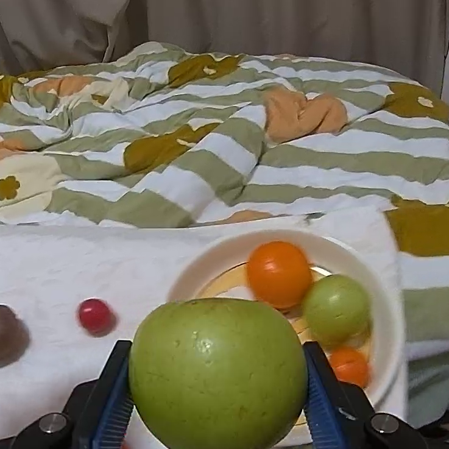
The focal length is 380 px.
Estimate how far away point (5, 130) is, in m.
0.93
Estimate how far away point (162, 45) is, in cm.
120.2
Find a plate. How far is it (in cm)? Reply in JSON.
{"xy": [215, 271], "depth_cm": 34.9}
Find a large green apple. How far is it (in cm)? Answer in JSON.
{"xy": [219, 367], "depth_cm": 8.7}
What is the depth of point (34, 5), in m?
1.04
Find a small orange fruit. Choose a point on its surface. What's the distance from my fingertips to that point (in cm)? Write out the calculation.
Where the fingertips would meet: at (218, 359), depth ≈ 12.9 cm
Small orange fruit: at (276, 268), depth ≈ 29.9 cm
Ahead = object depth − fingertip depth = 29.9 − 12.9 = 17.0 cm
Right of the fingertips ≈ 4.8 cm
Down from the fingertips ≈ -2.7 cm
Straight-line distance = √(ahead² + right² + down²) = √(17.0² + 4.8² + (-2.7)²) = 17.9 cm
